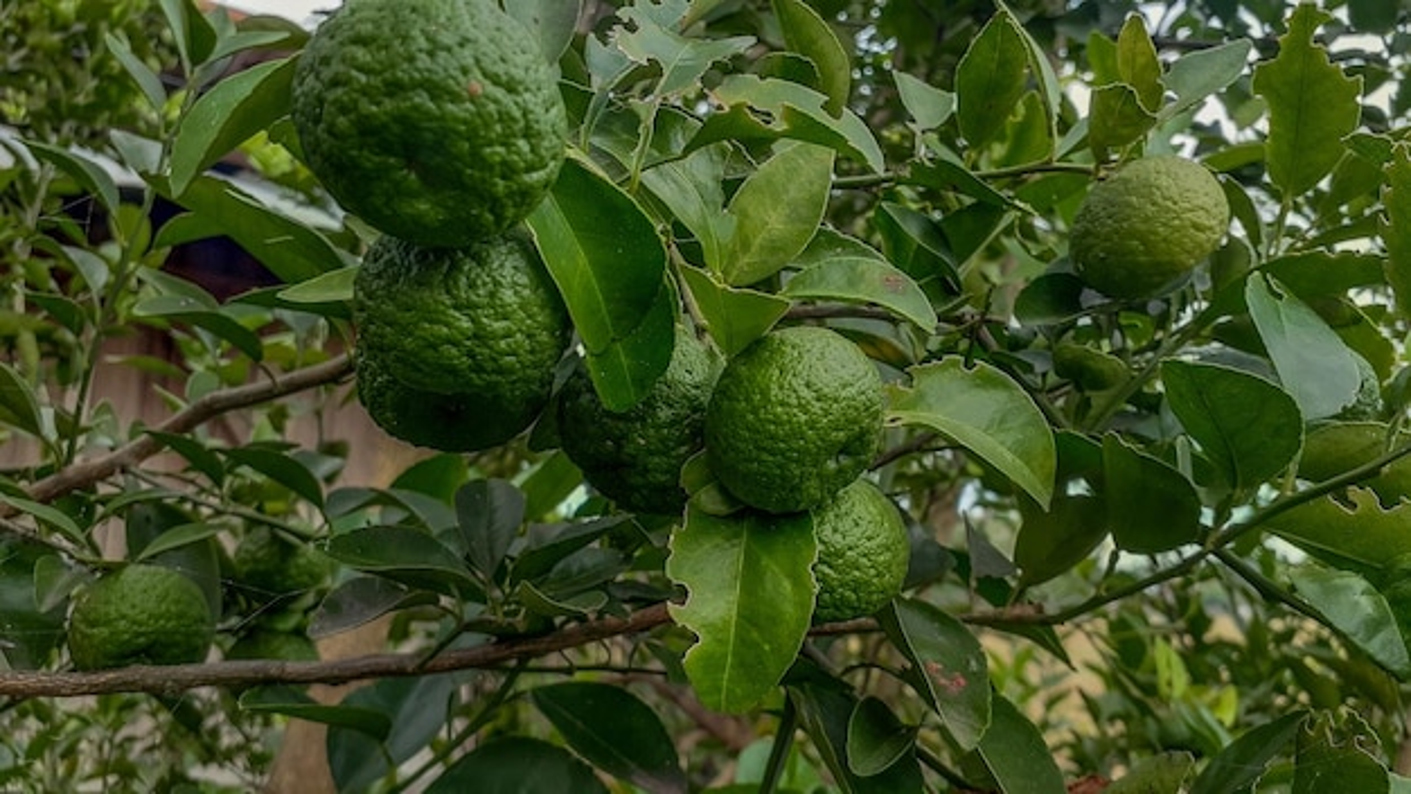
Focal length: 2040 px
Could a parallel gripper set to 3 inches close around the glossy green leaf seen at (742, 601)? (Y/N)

Y

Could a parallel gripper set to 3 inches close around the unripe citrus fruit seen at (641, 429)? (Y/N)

Y

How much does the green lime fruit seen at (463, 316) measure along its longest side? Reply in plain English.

A ruler laid along the green lime fruit seen at (463, 316) would read about 2.2 inches.

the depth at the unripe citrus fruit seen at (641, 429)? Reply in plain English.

Looking through the camera, the unripe citrus fruit seen at (641, 429) is about 21.7 inches away.

